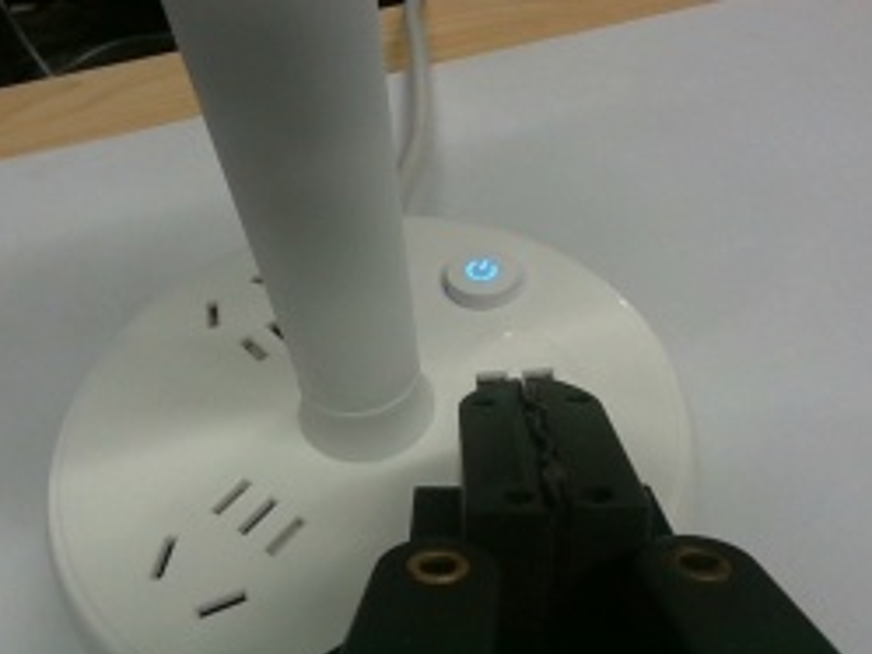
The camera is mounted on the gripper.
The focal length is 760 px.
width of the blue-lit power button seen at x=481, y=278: 0.016 meters
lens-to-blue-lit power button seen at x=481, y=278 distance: 0.156 meters
